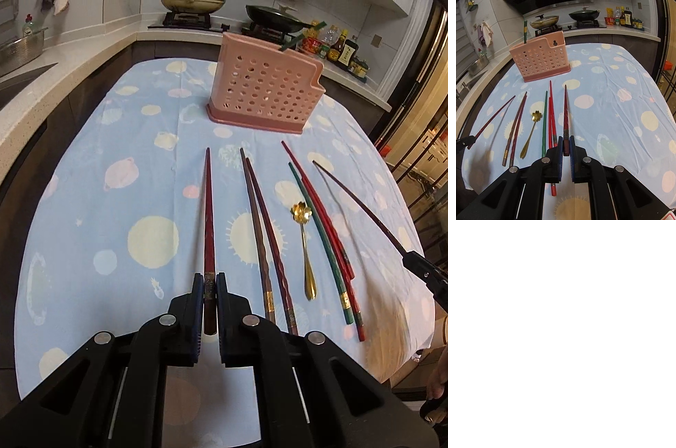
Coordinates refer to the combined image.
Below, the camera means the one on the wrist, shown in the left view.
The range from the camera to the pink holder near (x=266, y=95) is 28 cm.
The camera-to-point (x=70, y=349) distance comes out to 12 cm.
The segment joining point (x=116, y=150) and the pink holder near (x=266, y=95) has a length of 23 cm.
